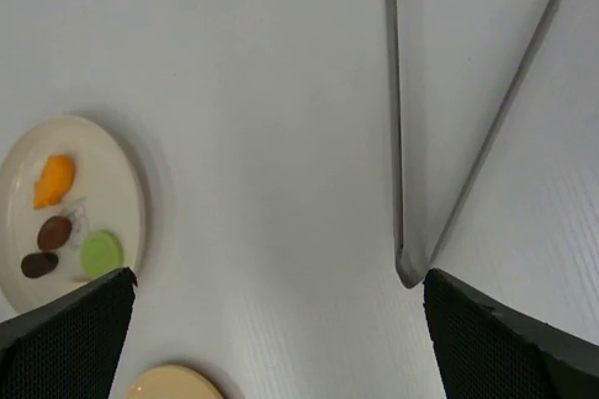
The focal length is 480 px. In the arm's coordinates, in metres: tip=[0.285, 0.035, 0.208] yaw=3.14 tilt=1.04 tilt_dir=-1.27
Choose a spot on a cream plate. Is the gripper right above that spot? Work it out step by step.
Cream plate: pixel (105, 200)
Spot straight below the gripper: (405, 266)
Error right in the picture ≈ -0.266 m
Error up in the picture ≈ 0.056 m
Picture right, in the arm's axes = (cos(yaw), sin(yaw)) = (cos(3.14), sin(3.14)) = (-1.000, 0.002)
Picture up, in the arm's axes = (-sin(yaw), cos(yaw)) = (-0.002, -1.000)
Move = error right × picture right + error up × picture up = -0.266 × (-1.000, 0.002) + 0.056 × (-0.002, -1.000) = (0.266, -0.057) m
Goal = tip + move = (0.285, 0.035) + (0.266, -0.057) = (0.551, -0.022) m
Distance to move = √(0.266² + (-0.057)²) = 0.272 m
Lined up (within 0.02 m)? 0.272 ≥ 0.02, so no
